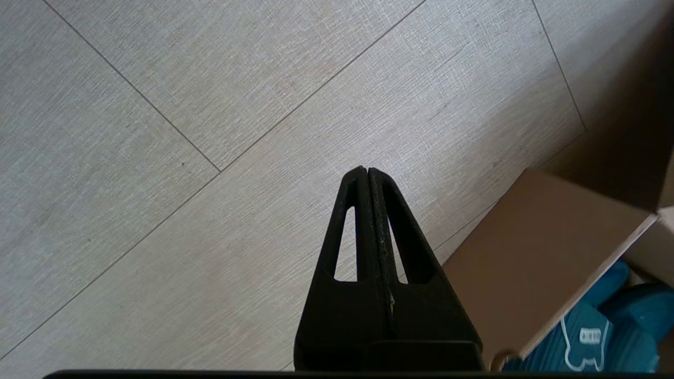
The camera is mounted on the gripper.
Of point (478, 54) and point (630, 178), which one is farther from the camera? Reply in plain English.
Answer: Point (630, 178) is the more distant one.
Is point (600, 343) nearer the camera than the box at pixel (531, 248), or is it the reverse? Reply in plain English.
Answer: Should be the box at pixel (531, 248).
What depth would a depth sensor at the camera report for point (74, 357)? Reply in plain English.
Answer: Depth: 33.1 cm.
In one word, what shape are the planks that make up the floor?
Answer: Rectangular
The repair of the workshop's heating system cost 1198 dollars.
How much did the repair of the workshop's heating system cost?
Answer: The repair cost 1198 dollars.
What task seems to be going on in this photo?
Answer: A gripper seems to be working near an open container of blue items, perhaps to pack or unpack it.
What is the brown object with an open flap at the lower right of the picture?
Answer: It is an open cardboard box.
